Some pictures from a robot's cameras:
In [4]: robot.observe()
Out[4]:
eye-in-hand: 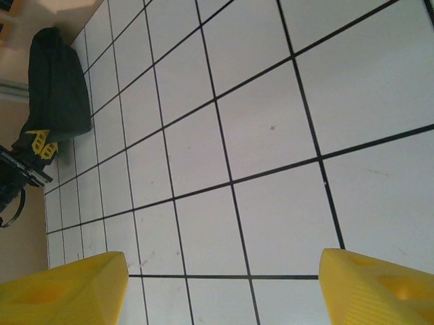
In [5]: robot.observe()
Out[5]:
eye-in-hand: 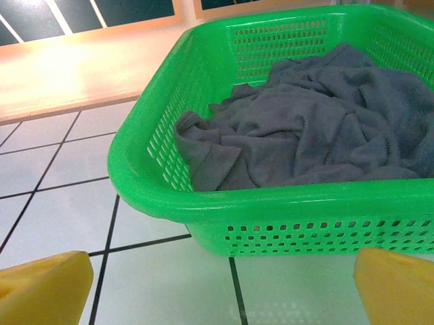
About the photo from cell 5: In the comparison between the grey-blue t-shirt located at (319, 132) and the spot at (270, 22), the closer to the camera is the grey-blue t-shirt located at (319, 132).
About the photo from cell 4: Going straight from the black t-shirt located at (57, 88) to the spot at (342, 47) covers 53.2 centimetres.
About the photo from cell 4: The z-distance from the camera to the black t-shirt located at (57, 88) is 53.6 centimetres.
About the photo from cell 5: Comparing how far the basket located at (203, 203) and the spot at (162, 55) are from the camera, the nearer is the basket located at (203, 203).
